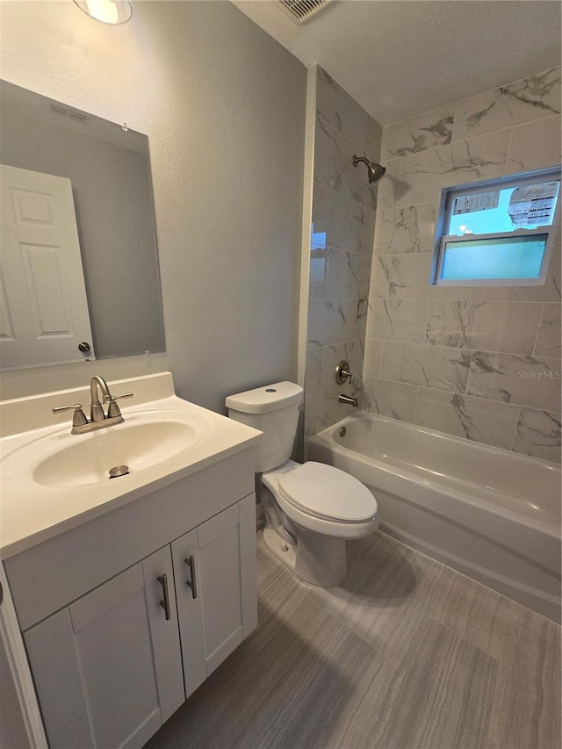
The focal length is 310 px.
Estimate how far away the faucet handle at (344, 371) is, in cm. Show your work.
Edge pixels: (343, 360), (343, 385)
True size ~ 16.6 cm
Size in the image = 385 - 360 = 25 px
Depth = focal length * true size / size in the image = 310 * 16.6 / 25 = 205.8 cm
